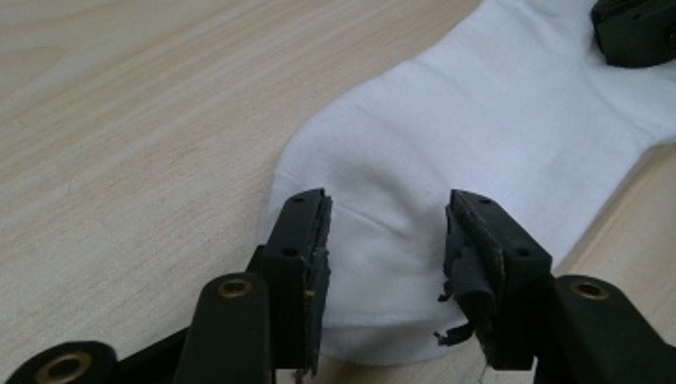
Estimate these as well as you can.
<question>Roughly how far is the point at (289, 122) from the point at (49, 175) in the actual scene? (in cm)</question>
<answer>7</answer>
<question>depth from camera for the point at (472, 246)
(in cm)</question>
<answer>8</answer>
<question>please estimate depth for the point at (596, 23)
(in cm)</question>
<answer>16</answer>
<question>Tell me the distance from the viewpoint to the point at (289, 122). (in cm)</question>
<answer>14</answer>
<question>Tell me the distance from the viewpoint to the point at (40, 283). (in cm)</question>
<answer>10</answer>
<question>what is distance of the point at (49, 175) to the camera
(in cm)</question>
<answer>12</answer>
